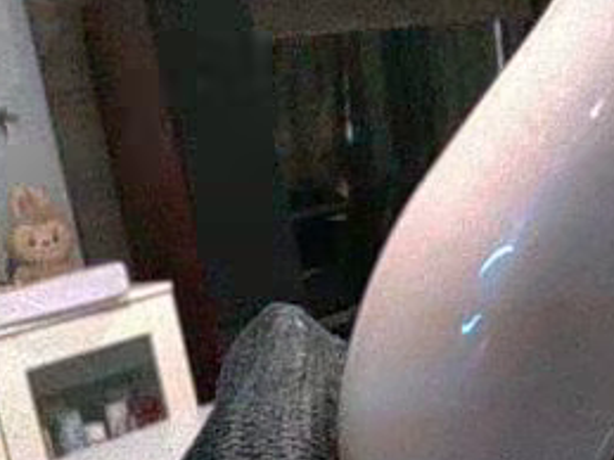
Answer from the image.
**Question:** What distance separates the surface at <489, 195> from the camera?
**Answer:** About 6.6cm.

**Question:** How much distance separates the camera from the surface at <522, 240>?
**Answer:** About 6.4cm.

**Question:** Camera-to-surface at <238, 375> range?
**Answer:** About 7.8cm.

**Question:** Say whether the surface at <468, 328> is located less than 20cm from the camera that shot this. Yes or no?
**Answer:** Yes.

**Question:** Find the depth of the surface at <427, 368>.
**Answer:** About 6.7cm.

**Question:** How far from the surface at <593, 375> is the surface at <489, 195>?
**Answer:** About 1.4cm.

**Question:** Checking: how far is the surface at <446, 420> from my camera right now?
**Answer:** About 6.7cm.

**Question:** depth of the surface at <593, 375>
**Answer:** About 6.5cm.

